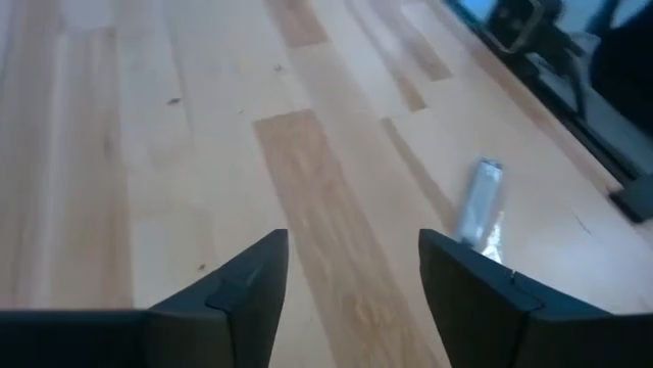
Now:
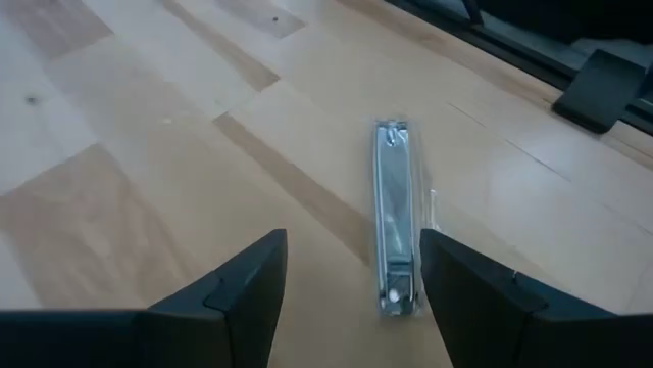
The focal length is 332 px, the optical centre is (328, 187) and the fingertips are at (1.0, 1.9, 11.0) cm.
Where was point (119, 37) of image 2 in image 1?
[333, 45]
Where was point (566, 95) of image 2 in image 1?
[625, 191]
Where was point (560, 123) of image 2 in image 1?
[613, 209]
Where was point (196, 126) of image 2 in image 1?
[369, 120]
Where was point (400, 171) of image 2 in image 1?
[486, 189]
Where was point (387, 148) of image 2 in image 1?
[483, 175]
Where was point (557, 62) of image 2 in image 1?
[631, 166]
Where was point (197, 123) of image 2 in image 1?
[370, 118]
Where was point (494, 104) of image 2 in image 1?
[567, 178]
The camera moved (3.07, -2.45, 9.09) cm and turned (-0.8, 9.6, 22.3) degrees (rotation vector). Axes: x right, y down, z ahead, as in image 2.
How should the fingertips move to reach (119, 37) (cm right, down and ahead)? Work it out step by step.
Same point in image 1: (333, 45)
Lens distortion: small
Without the rotation = (333, 45) rotated by (0.8, -9.6, -22.3) degrees = (221, 56)
Parallax in x = 221 - 119 = 102 px
Pixels from centre = 221 - 328 = -107 px
Depth = (focal length * move right - pixels from centre * move ahead) / parallax = (332 * 3.07 - (-107) * 9.09) / 102 = (1019.24 - (-972.63)) / 102 = 1991.87 / 102 = 19.5 cm
Right of the camera: about -12.5 cm
Down from the camera: about -8.9 cm
Offset = (right, down, depth) - fingertips = (-12.5, -8.9, 19.5) - (1.0, 1.9, 11.0) = (-13.5, -10.8, 8.5) cm
Is that point where the fingertips would close? no
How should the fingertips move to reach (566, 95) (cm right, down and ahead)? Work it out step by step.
Same point in image 1: (625, 191)
Lens distortion: small
Without the rotation = (625, 191) rotated by (0.8, -9.6, -22.3) degrees = (520, 96)
Parallax in x = 520 - 566 = -46 px
Pixels from centre = 520 - 328 = 192 px
Depth = (focal length * move right - pixels from centre * move ahead) / parallax = (332 * 3.07 - 192 * 9.09) / (-46) = (1019.24 - 1745.28) / (-46) = -726.04 / (-46) = 15.8 cm
Right of the camera: about 11.5 cm
Down from the camera: about -4.4 cm
Offset = (right, down, depth) - fingertips = (11.5, -4.4, 15.8) - (1.0, 1.9, 11.0) = (10.5, -6.3, 4.8) cm
Is that point where the fingertips would close? no
